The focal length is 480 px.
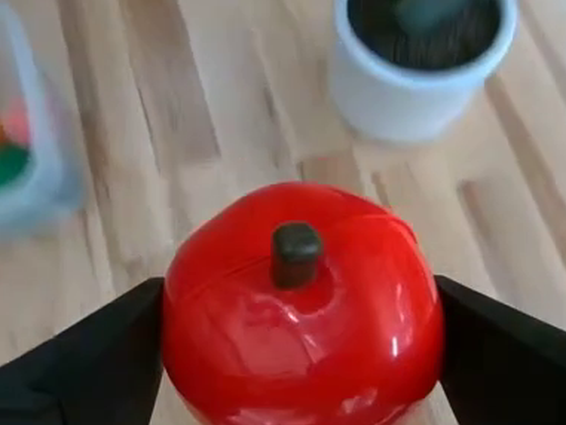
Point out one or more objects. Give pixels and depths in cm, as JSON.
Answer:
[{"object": "dark stem", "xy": [294, 250], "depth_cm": 7.4}, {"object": "red toy apple", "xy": [300, 317], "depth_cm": 8.0}]

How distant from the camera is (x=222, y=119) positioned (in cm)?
32.7

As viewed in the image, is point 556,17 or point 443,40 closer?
point 443,40

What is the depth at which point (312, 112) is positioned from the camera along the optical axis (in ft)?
1.072

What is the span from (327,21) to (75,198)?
0.213 m

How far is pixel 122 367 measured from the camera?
0.076m

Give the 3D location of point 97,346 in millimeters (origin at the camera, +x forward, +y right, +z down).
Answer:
(70, -28, 20)

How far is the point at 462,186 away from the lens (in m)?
0.311

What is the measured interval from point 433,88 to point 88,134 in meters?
0.225

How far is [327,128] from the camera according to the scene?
0.323m

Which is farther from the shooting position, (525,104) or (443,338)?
(525,104)

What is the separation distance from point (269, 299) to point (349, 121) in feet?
0.836

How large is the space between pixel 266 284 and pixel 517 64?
12.43 inches

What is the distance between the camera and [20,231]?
0.997 feet

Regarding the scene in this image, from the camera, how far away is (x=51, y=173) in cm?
24.2

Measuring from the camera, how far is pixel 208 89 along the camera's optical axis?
333 mm

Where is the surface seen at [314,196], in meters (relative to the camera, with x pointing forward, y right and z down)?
(0.095, 0.006, -0.003)

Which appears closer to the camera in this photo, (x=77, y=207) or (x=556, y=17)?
(x=77, y=207)
